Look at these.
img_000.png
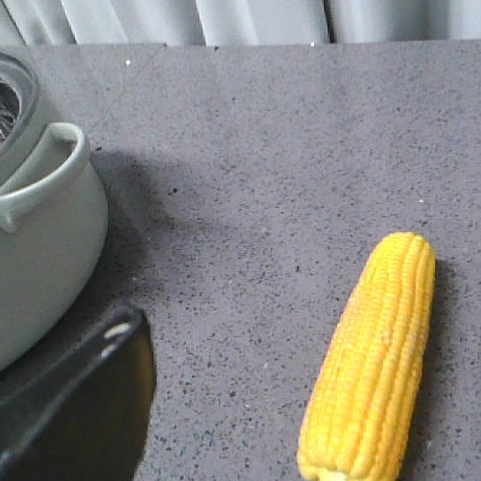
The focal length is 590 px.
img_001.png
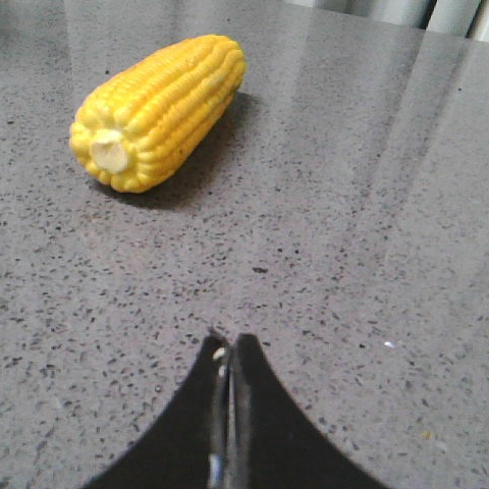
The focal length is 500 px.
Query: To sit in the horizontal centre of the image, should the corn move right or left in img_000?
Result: Left
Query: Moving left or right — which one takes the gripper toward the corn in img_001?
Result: Left
